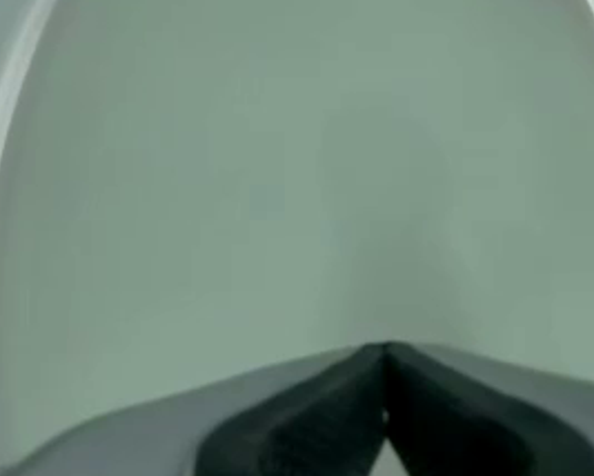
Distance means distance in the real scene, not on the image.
the spot at column 165, row 319 ↔ the spot at column 419, row 339 distance ... 14.0 in
the spot at column 65, row 274 z distance from camera ... 17.2 in
direct distance the spot at column 65, row 274–the spot at column 428, row 336 ... 20.5 in
the spot at column 94, row 388 camera range ... 16.5 in
distance from camera to the spot at column 419, row 339 ... 18.8 in
